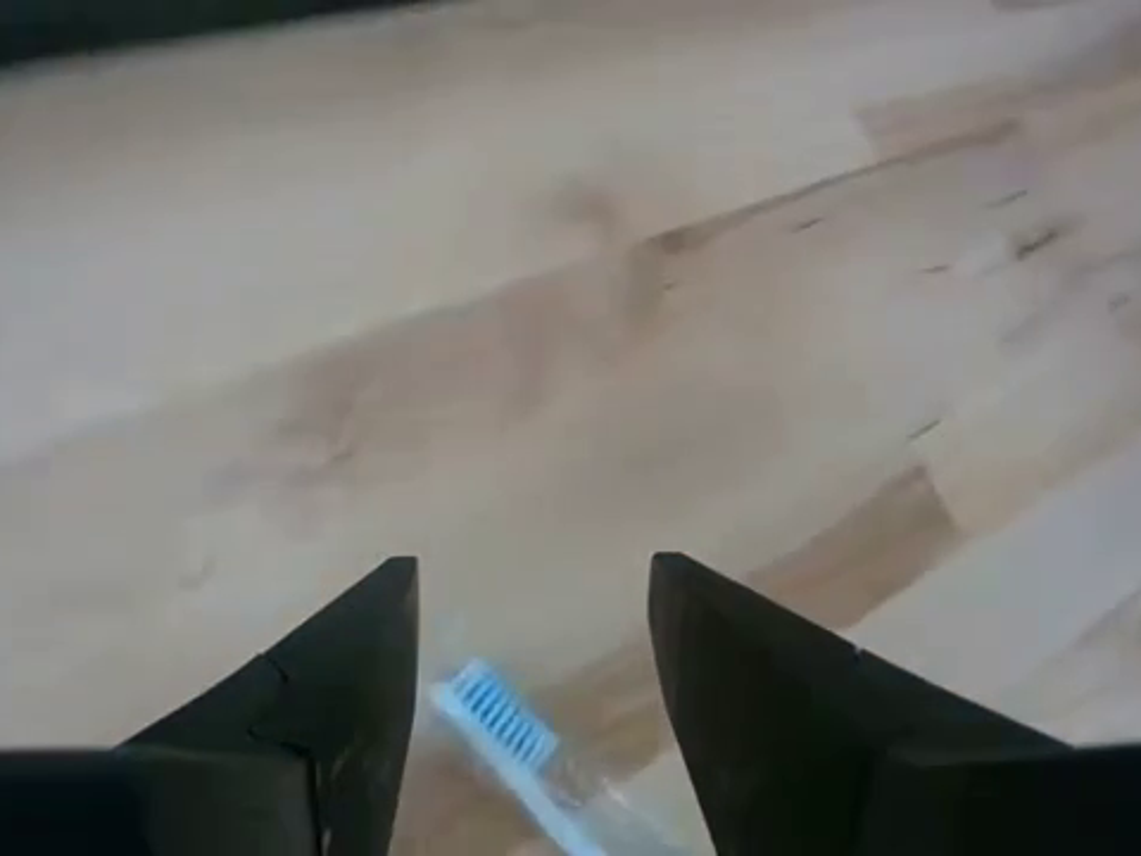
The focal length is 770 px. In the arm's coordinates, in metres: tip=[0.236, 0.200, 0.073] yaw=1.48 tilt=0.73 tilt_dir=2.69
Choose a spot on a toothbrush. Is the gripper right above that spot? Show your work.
Toothbrush: at (512, 740)
Going straight down, the gripper lands at: (412, 620)
Error right in the picture ≈ 0.022 m
Error up in the picture ≈ -0.027 m
Picture right, in the arm's axes = (cos(yaw), sin(yaw)) = (cos(1.48), sin(1.48)) = (0.091, 0.996)
Picture up, in the arm's axes = (-sin(yaw), cos(yaw)) = (-0.996, 0.091)
Move = error right * picture right + error up * picture up = 0.022 * (0.091, 0.996) + (-0.027) * (-0.996, 0.091) = (0.029, 0.019) m
New position = tip + move = (0.236, 0.200) + (0.029, 0.019) = (0.265, 0.219) m
Length of the move = sqrt(0.029^2 + 0.019^2) = 0.035 m
Lined up (within 0.02 m)? 0.035 >= 0.02, so no
